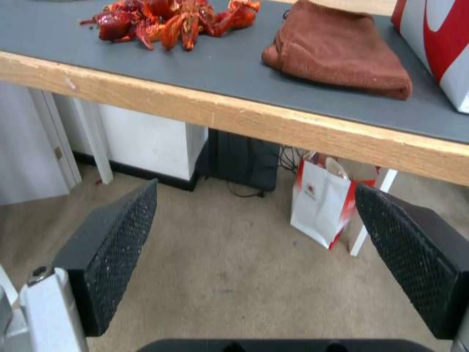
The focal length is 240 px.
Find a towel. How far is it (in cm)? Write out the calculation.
Position in the image: (323, 44)
Opposite edges: (277, 33), (400, 61)
Size in pixels = √((400 − 277)² + (61 − 33)²) = 126 px
True size ≈ 14.4 cm
Distance from the camera = focal length × true size / size in pixels = 240 × 14.4 / 126 = 27.4 cm
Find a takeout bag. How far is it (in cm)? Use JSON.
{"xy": [323, 204], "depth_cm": 97.1}
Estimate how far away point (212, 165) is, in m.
1.238
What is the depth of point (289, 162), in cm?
134.1
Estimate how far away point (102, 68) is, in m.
0.242
